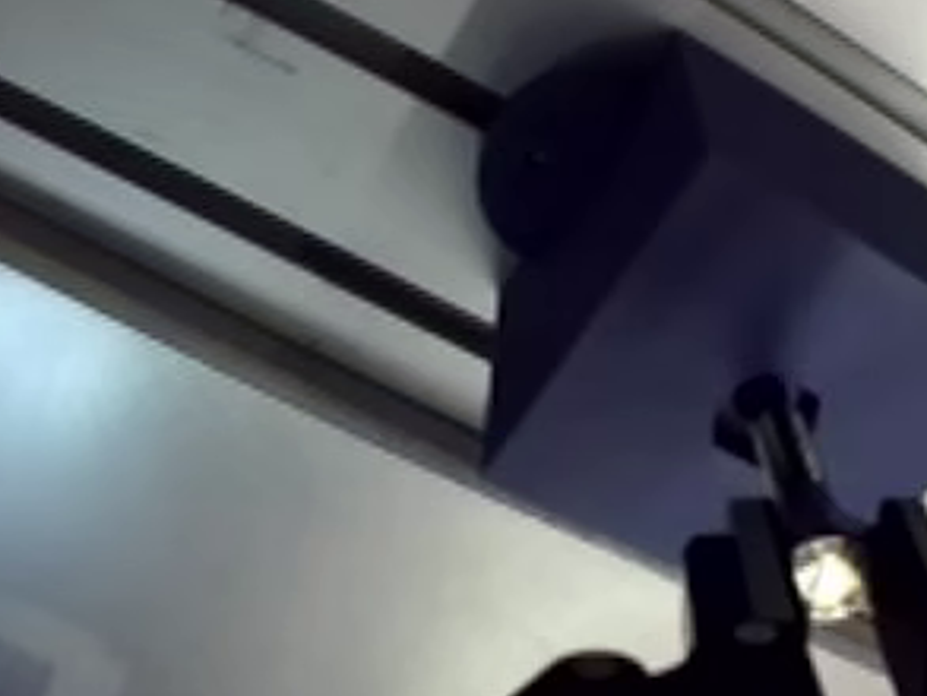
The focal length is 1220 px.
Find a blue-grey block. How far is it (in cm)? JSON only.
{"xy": [735, 251], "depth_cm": 19.6}
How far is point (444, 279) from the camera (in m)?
0.274
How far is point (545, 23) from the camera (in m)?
0.241
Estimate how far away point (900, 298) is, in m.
0.202
